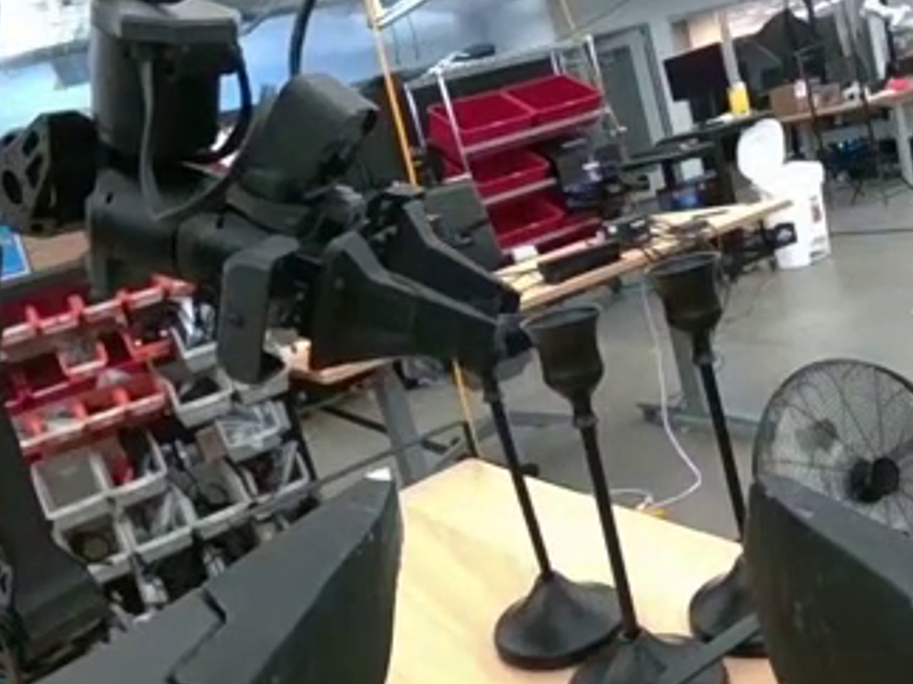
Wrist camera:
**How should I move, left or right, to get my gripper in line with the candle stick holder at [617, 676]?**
Right!

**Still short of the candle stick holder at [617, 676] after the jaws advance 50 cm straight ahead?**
No

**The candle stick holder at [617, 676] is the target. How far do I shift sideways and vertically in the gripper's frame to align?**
Right: 4.7 cm and down: 20.5 cm

